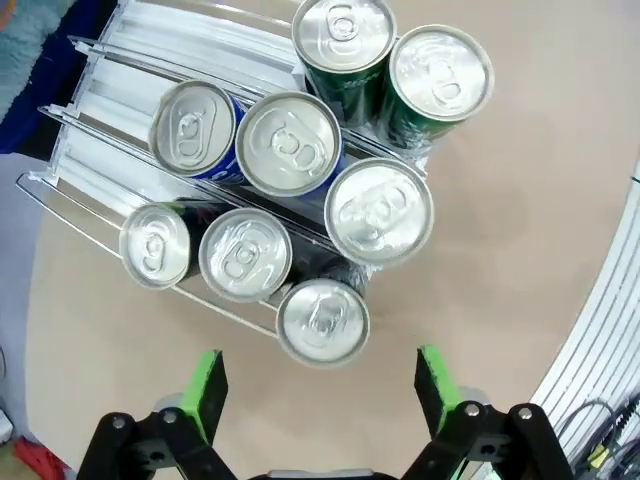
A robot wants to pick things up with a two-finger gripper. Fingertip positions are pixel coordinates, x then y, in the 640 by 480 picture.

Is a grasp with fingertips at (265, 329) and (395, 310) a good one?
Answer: Yes

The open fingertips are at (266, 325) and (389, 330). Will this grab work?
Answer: Yes

